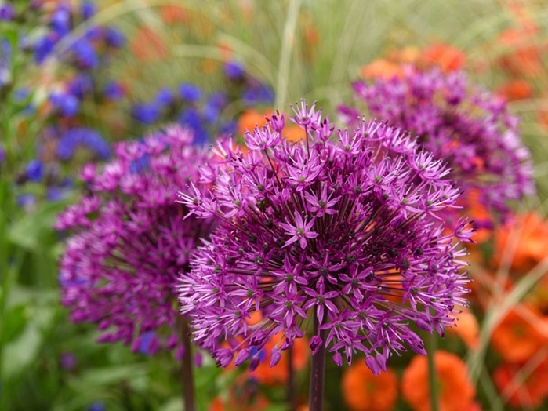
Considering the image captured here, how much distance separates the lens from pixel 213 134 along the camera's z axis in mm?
2747

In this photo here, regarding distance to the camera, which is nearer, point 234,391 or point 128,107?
point 234,391

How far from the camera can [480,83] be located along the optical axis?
2.81 meters

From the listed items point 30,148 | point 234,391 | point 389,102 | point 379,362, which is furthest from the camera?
point 30,148

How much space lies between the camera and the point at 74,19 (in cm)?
321

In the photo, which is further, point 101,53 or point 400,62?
point 101,53

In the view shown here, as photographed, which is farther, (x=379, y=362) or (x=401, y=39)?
(x=401, y=39)

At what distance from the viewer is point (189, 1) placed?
3219 millimetres

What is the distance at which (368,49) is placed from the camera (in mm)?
3206

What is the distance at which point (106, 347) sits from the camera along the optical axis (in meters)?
2.14

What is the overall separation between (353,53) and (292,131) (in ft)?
3.27

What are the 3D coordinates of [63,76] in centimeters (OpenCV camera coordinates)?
(-108, -66, 349)

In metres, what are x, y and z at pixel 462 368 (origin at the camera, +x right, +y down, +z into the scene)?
(0.54, 0.46, 1.94)

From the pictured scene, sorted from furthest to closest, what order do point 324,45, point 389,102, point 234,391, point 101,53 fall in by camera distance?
point 101,53, point 324,45, point 234,391, point 389,102

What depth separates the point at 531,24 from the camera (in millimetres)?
3050

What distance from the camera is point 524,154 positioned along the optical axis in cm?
149

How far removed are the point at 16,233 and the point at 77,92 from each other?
1.43 m

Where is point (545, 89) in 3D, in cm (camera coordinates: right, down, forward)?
(118, -50, 296)

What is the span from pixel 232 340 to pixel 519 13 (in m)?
2.51

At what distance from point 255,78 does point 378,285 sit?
7.71ft

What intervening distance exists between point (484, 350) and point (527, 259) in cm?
36

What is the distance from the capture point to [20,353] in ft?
6.49

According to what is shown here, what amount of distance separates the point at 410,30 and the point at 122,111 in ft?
4.92
